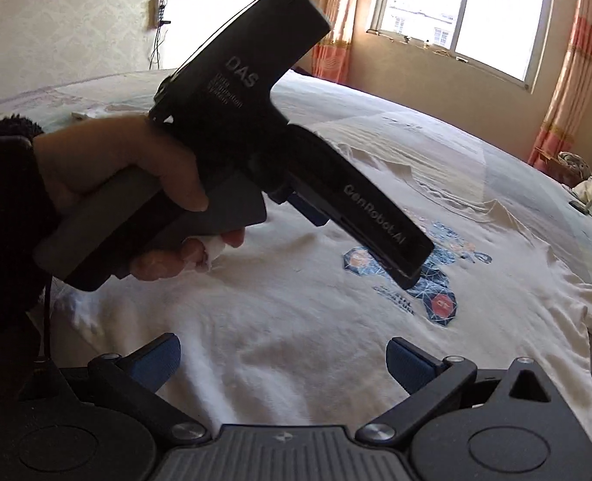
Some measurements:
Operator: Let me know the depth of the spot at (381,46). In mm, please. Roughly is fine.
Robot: ~2239 mm
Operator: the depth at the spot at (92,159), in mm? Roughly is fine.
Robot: ~120 mm
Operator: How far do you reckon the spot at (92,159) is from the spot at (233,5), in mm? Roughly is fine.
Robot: ~2428 mm
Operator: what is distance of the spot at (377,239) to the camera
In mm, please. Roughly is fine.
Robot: ~133 mm
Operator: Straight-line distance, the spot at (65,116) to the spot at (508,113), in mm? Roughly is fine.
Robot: ~2597 mm
